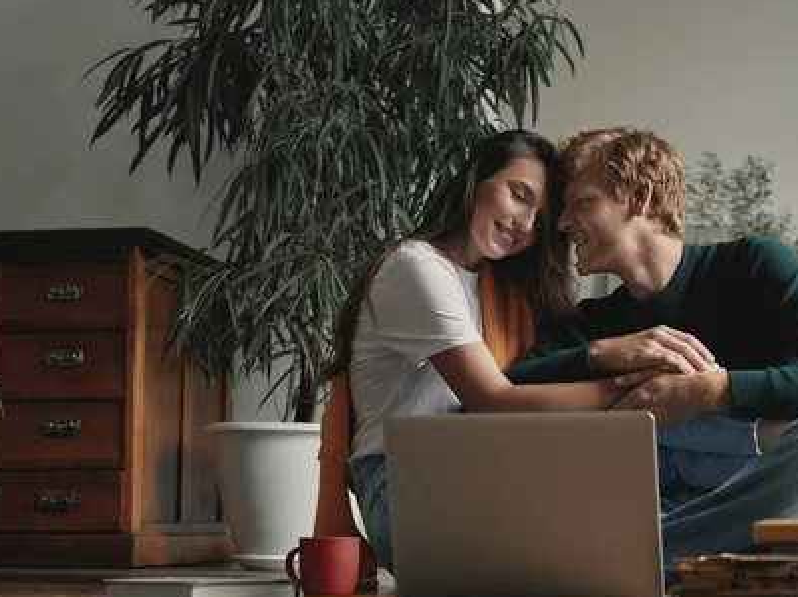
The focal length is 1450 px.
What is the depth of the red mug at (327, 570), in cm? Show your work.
Opposite edges: (285, 566), (360, 566)
Physical span: about 11.3 cm
Apparent span = 360 - 285 = 75 px
Depth = focal length * physical span / apparent span = 1450 * 11.3 / 75 = 218.5 cm
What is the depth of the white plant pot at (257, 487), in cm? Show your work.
Opposite edges: (263, 422), (263, 570)
Physical span: about 37.2 cm
Apparent span = 570 - 422 = 148 px
Depth = focal length * physical span / apparent span = 1450 * 37.2 / 148 = 364.5 cm
